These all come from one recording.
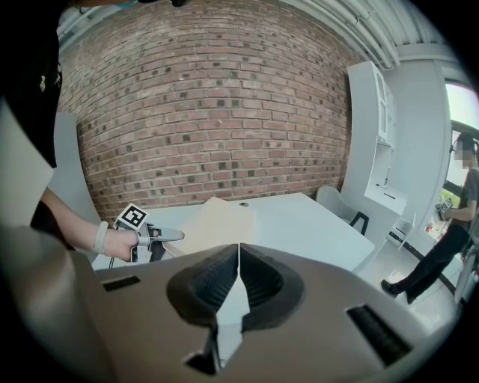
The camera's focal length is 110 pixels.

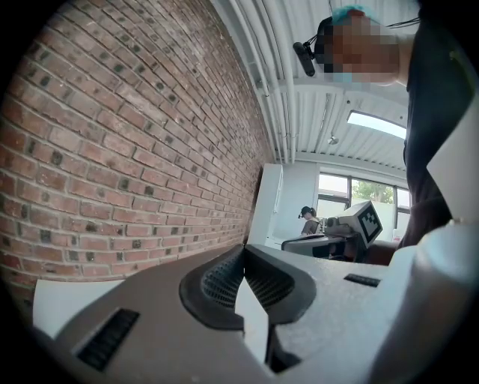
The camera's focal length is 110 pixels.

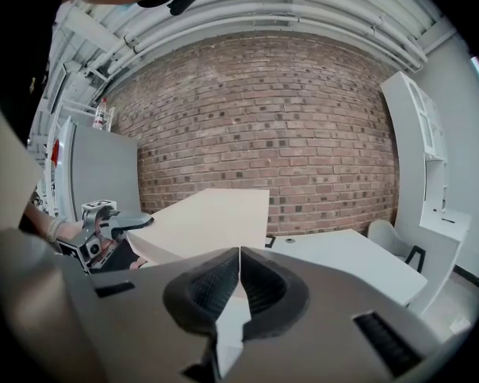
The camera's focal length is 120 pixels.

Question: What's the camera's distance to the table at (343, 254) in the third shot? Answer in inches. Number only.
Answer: 17.3

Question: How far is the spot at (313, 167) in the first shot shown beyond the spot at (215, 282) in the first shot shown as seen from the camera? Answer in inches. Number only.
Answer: 29.4

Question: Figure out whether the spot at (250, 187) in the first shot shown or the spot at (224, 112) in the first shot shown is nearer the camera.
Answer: spot at (224, 112) in the first shot shown

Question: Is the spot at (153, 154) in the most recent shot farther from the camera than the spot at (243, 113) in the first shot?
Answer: Yes

